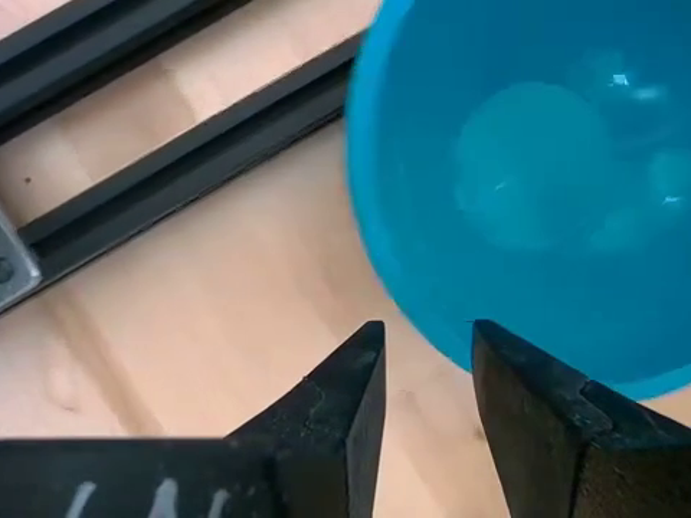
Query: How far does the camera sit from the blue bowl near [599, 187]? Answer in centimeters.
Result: 18.6 centimeters
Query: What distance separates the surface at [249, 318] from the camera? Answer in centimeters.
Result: 21.2 centimeters
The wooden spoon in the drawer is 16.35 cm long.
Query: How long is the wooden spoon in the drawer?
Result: The wooden spoon in the drawer is 16.35 cm long.
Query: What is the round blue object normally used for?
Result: Holding food or other items
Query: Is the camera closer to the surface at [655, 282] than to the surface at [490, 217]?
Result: yep
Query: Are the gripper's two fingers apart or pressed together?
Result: Apart
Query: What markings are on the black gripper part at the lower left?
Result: Short white streaks
